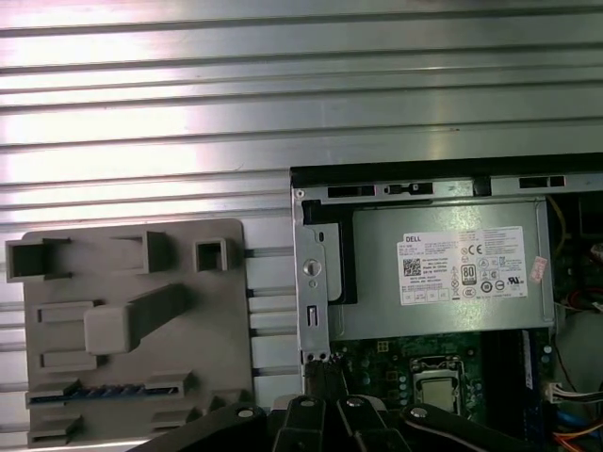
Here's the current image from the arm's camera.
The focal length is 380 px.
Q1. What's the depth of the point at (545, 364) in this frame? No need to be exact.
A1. Approximately 0.35 m.

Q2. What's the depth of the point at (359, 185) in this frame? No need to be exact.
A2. Approximately 0.21 m.

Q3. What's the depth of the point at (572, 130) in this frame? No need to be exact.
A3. Approximately 0.39 m.

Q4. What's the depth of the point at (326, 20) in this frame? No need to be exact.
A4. Approximately 0.38 m.

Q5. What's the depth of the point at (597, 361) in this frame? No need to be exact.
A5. Approximately 0.37 m.

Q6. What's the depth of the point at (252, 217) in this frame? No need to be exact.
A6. Approximately 0.38 m.

